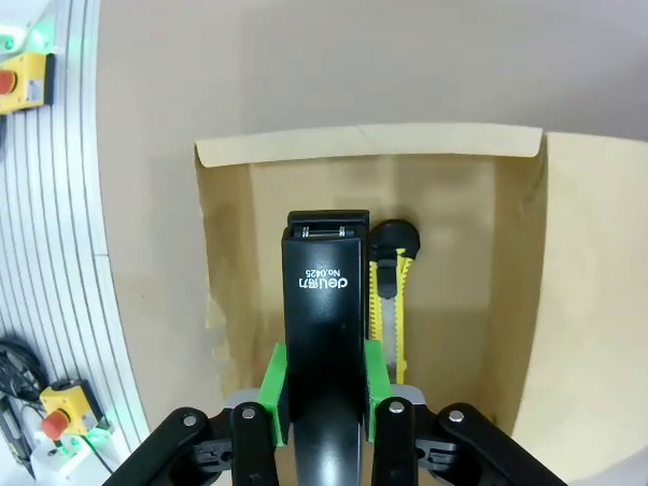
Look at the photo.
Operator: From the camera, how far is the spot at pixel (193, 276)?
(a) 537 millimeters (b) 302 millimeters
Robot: (b)
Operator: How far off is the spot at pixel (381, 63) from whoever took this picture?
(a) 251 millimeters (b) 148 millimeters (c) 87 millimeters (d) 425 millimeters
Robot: (a)
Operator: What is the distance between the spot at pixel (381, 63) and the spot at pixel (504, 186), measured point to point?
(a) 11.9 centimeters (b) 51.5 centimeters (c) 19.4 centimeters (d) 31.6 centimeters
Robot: (a)
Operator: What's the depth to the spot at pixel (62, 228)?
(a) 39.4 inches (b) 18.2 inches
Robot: (b)
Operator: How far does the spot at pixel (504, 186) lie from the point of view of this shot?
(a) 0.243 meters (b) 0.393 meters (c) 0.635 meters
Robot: (a)
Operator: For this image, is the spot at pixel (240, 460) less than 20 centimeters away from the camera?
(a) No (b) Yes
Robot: (b)
